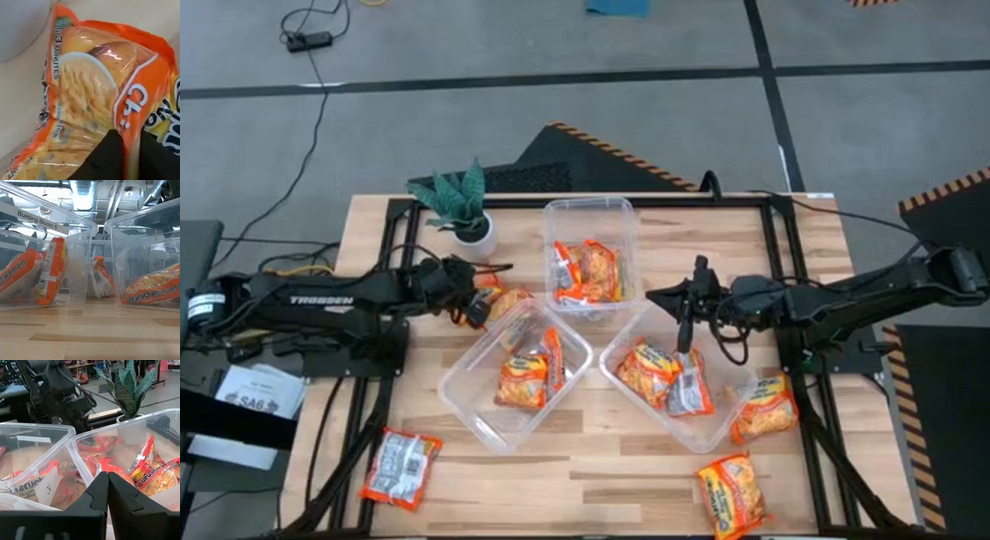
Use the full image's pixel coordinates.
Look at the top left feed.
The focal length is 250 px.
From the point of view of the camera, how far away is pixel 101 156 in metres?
0.08

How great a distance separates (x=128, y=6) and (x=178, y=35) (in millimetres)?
44

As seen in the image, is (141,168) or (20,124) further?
(20,124)

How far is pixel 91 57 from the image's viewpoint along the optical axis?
122 mm

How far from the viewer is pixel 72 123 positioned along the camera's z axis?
11.8 centimetres

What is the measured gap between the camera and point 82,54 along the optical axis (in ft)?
0.41

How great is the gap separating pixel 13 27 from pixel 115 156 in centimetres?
12.0

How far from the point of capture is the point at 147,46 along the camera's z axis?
0.12m

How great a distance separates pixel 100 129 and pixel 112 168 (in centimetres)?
4.4

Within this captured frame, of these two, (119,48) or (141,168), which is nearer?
(141,168)

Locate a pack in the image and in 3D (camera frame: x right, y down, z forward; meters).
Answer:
[102,105], at (0.006, 0.007, 0.113)

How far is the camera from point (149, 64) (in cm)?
11.5

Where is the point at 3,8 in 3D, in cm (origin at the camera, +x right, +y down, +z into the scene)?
(-5.0, -4.7, 14.5)

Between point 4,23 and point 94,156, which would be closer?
point 94,156

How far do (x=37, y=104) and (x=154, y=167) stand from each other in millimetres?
119

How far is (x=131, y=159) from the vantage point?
88 millimetres

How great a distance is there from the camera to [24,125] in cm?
16.9

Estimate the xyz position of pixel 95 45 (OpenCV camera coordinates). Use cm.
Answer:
(0.3, -2.3, 12.4)
